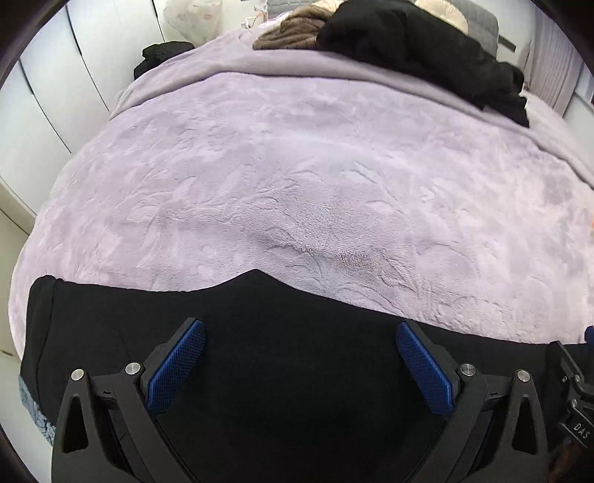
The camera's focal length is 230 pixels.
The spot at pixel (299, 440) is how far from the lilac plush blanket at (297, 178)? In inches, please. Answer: 7in.
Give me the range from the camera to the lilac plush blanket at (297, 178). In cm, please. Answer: 17cm.
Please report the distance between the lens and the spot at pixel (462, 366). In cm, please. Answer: 6cm.
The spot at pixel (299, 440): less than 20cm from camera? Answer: Yep.
